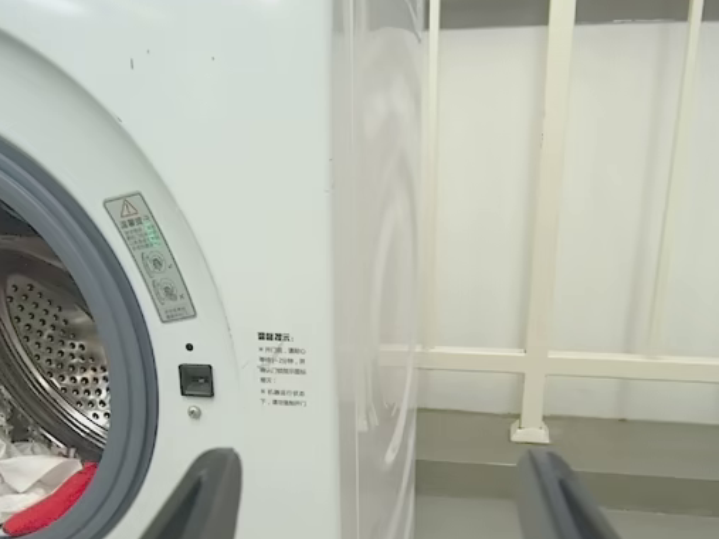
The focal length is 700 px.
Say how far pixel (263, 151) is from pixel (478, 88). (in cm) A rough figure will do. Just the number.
86
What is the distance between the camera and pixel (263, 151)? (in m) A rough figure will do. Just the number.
0.38
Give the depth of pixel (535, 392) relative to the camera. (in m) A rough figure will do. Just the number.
1.20
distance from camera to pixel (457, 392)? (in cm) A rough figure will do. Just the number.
133
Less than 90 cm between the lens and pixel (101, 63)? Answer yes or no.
yes
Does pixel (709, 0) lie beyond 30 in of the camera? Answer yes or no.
yes
